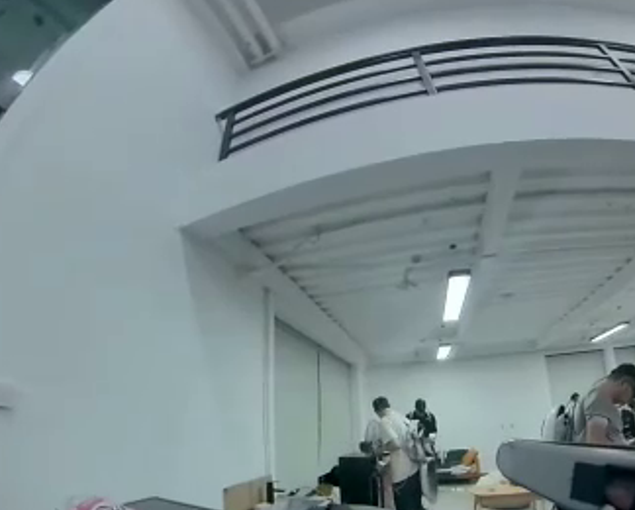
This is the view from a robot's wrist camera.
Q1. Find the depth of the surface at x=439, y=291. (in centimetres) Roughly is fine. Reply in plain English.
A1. The range from the camera to the surface at x=439, y=291 is 335 cm.

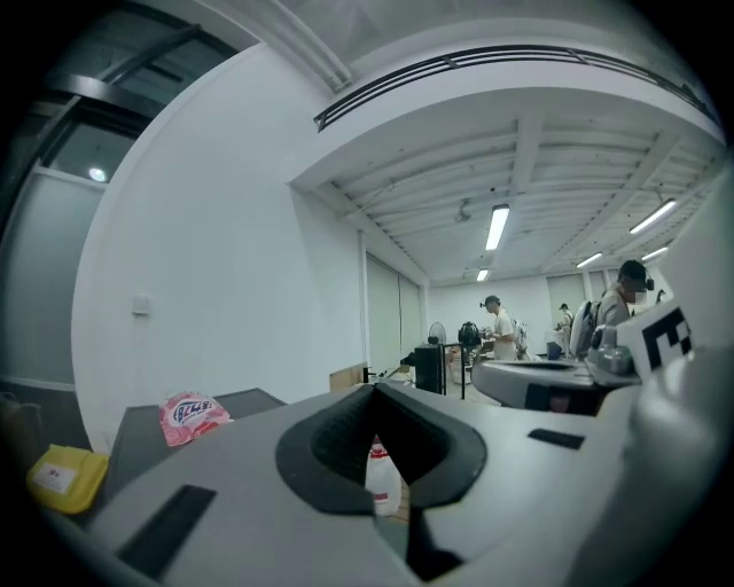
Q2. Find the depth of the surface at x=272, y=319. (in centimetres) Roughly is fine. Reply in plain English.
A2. The range from the camera to the surface at x=272, y=319 is 107 cm.

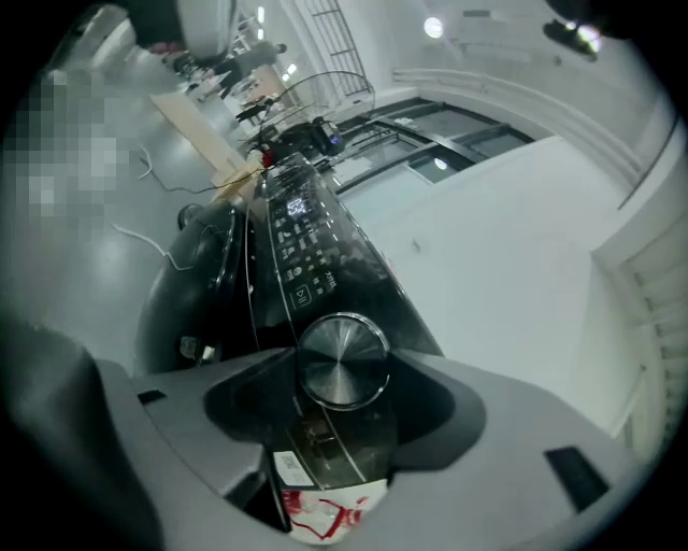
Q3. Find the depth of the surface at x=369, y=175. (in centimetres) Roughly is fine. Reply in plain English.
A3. The range from the camera to the surface at x=369, y=175 is 179 cm.

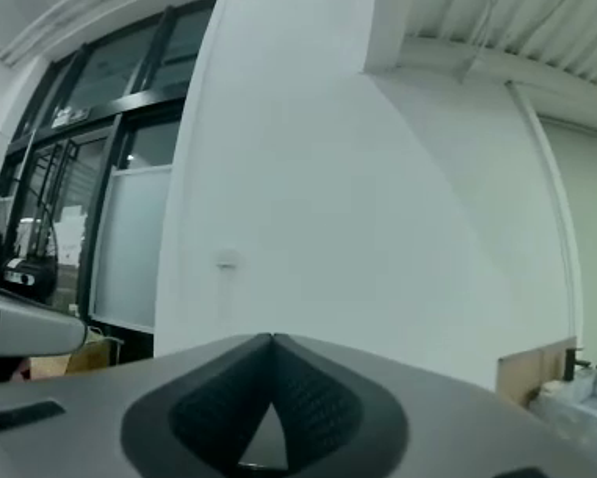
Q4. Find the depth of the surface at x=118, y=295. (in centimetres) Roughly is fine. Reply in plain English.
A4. The range from the camera to the surface at x=118, y=295 is 144 cm.

